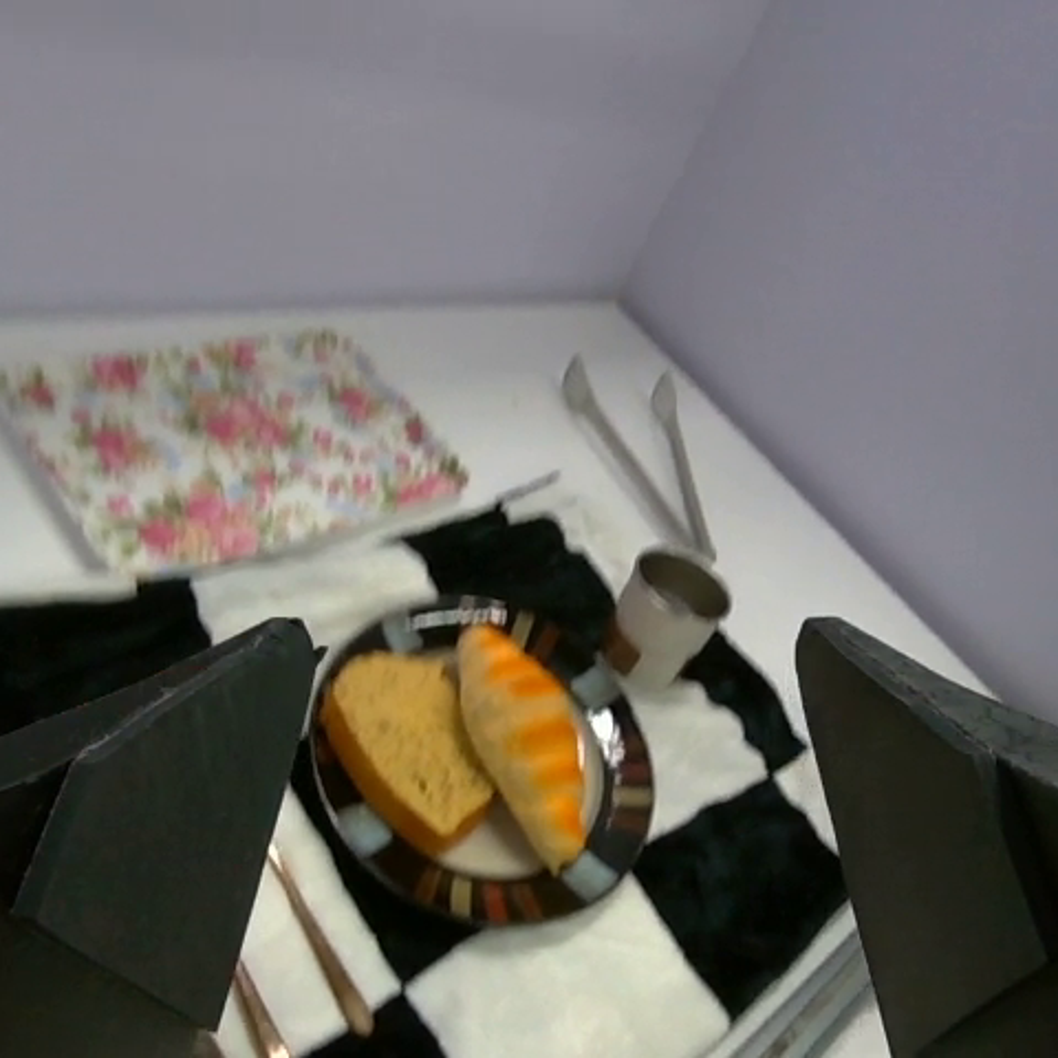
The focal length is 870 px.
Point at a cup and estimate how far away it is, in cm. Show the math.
Position in the image: (673, 605)
Opposite edges: (617, 599), (704, 642)
Size in the image = sqrt((704 - 617)^2 + (642 - 599)^2) = 97 px
True size ≈ 6.9 cm
Distance from the camera = focal length * true size / size in the image = 870 * 6.9 / 97 = 61.9 cm
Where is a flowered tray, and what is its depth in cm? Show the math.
Position in the image: (232, 450)
Opposite edges: (47, 476), (422, 420)
Size in the image = sqrt((422 - 47)^2 + (476 - 420)^2) = 379 px
True size ≈ 29.2 cm
Distance from the camera = focal length * true size / size in the image = 870 * 29.2 / 379 = 67.0 cm
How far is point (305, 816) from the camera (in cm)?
47.0
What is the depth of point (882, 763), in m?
0.107
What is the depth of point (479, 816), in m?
0.505
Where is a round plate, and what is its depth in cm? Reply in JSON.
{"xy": [486, 882], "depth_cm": 48.2}
